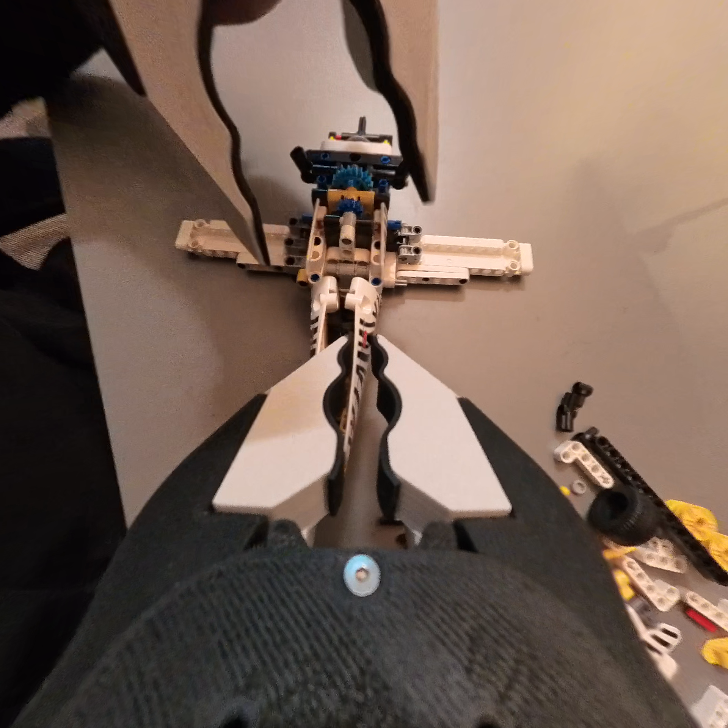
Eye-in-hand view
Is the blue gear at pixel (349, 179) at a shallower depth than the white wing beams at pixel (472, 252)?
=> Yes
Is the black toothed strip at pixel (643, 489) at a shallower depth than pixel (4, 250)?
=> Yes
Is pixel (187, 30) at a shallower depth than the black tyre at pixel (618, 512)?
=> Yes
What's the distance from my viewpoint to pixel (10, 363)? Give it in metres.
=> Approximately 0.184 metres.
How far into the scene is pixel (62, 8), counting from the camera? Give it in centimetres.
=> Depth: 18.4 centimetres.
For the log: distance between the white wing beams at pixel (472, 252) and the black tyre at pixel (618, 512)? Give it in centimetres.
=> That's roughly 17.7 centimetres.
